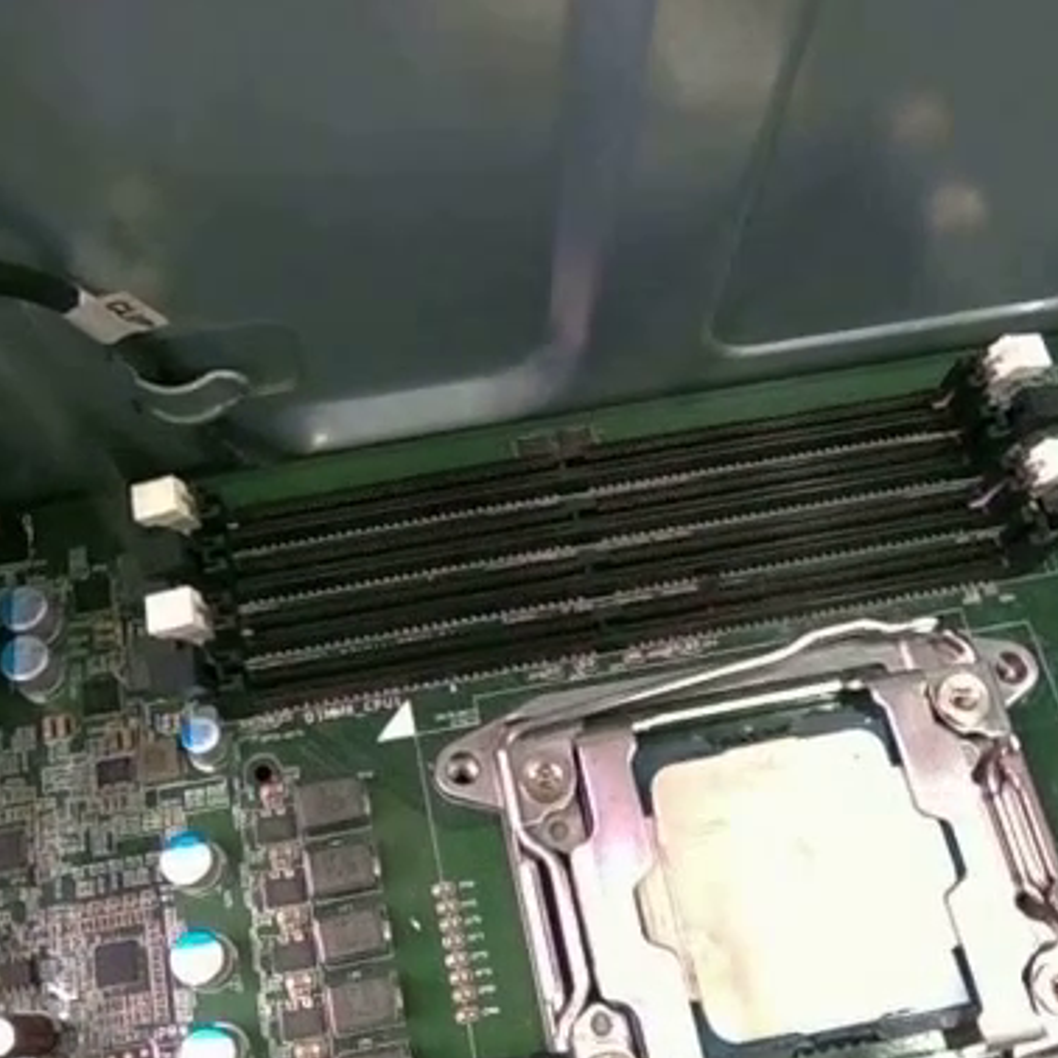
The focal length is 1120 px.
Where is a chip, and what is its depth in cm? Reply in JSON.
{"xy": [334, 804], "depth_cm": 17.4}
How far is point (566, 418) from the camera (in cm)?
20.3
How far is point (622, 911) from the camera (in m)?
0.168
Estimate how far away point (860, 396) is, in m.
0.204
